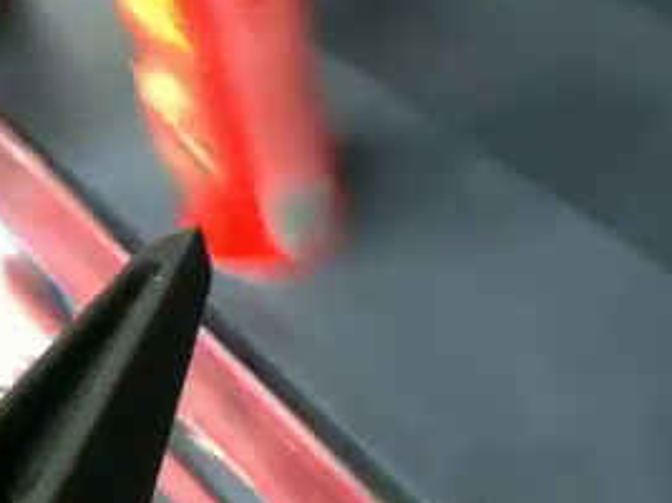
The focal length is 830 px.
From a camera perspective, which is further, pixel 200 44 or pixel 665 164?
pixel 665 164

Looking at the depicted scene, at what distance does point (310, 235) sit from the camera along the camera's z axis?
351 millimetres

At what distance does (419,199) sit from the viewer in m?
0.39

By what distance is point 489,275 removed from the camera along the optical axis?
353 millimetres

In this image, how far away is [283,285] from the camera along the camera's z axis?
0.36m

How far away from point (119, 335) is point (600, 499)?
0.23 meters

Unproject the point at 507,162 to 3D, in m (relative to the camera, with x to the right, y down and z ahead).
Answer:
(0.084, -0.044, 0.397)

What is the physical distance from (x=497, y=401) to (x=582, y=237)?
9.6cm

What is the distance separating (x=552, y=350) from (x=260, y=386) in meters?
0.12

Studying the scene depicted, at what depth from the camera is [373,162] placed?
40.4 centimetres

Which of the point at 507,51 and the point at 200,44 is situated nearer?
the point at 200,44

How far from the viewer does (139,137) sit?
0.43 metres

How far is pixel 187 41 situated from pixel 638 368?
208mm

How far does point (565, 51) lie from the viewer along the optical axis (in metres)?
0.45

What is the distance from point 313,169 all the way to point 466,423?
0.12 metres

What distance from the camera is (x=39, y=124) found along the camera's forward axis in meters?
0.44

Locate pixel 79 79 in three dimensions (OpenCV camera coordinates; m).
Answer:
(-0.133, -0.091, 0.461)

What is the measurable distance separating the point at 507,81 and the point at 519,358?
0.18 metres

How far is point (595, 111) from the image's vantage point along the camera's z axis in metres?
0.42

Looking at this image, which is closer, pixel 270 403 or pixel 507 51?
pixel 270 403

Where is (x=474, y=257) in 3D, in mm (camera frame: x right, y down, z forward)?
(61, 3, 360)
